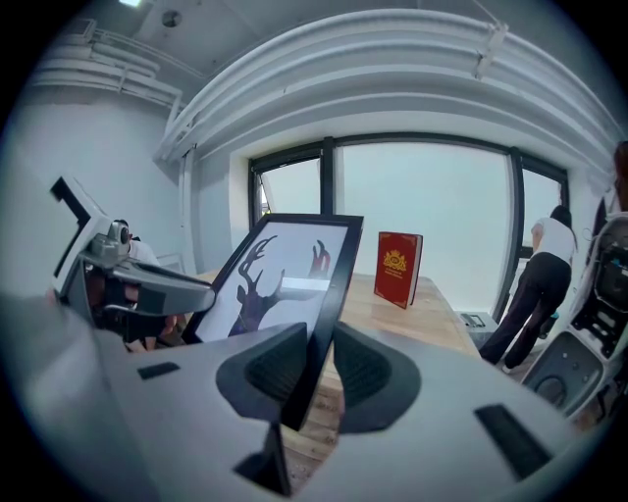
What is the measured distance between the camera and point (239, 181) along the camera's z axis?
4.419ft

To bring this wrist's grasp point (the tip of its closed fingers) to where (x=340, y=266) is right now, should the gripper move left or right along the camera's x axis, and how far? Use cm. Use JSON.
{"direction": "right", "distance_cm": 2.7}

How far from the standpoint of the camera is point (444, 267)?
1.002 meters

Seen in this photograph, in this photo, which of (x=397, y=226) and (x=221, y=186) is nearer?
(x=397, y=226)

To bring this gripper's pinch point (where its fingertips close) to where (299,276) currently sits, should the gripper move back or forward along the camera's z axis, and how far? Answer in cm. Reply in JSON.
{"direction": "forward", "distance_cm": 3.1}

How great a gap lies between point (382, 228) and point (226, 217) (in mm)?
1470

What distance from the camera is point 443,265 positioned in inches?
39.62

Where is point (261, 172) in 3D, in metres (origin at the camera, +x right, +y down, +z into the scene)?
(-0.620, -0.843, 1.429)

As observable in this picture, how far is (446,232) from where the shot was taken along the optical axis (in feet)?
3.143

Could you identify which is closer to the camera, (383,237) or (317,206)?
(383,237)

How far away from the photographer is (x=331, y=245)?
0.147 meters

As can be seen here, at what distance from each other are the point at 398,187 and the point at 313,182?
29.59 inches

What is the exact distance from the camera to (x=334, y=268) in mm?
134

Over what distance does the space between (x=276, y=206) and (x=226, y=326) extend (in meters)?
1.624

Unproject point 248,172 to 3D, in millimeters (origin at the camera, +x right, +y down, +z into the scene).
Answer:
(-769, -856, 1420)

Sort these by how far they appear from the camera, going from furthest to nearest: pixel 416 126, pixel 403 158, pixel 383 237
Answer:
1. pixel 403 158
2. pixel 416 126
3. pixel 383 237

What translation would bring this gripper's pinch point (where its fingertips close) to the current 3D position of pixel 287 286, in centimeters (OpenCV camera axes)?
(-2.2, -1.8, 2.8)

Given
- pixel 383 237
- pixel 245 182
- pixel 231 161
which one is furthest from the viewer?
pixel 245 182

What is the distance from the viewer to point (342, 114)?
77.3 cm

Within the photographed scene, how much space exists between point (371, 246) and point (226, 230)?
1.404m

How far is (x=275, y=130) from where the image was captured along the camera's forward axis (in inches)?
38.30

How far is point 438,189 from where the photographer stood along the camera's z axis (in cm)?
92.7

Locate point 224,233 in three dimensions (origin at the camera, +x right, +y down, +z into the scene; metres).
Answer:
(-0.979, -0.167, 1.369)

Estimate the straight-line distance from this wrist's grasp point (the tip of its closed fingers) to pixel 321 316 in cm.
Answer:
1.3

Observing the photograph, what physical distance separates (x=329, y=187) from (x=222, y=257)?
1317mm

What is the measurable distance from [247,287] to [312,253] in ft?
0.249

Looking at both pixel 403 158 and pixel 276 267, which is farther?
pixel 403 158
